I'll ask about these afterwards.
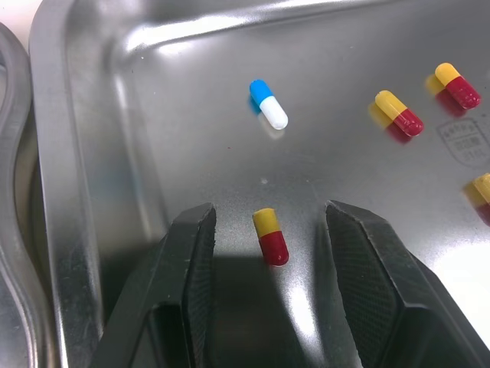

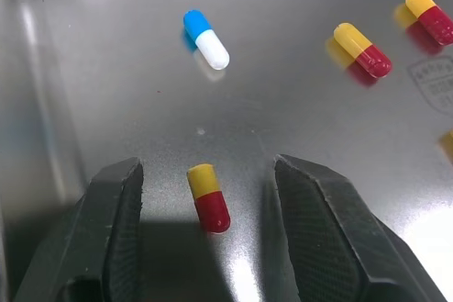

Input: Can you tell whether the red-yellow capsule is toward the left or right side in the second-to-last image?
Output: right
